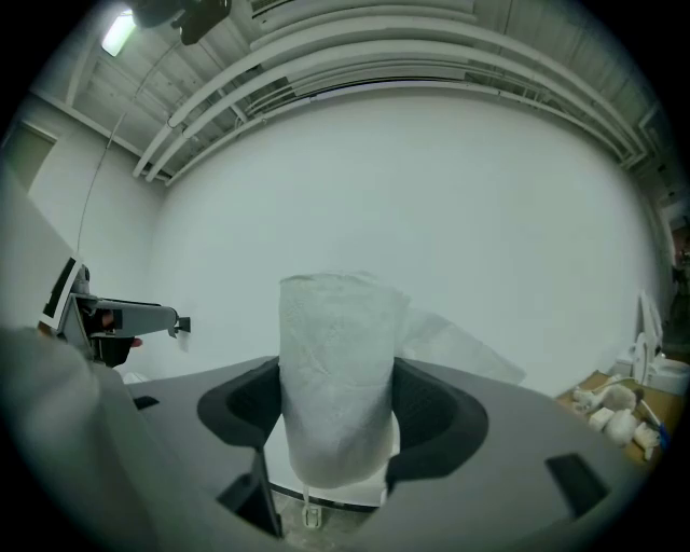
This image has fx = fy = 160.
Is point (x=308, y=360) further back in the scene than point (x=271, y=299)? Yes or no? No
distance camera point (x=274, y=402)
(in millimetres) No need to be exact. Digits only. 86
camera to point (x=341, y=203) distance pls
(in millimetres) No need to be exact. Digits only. 645
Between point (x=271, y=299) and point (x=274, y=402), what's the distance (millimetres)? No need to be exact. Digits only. 629
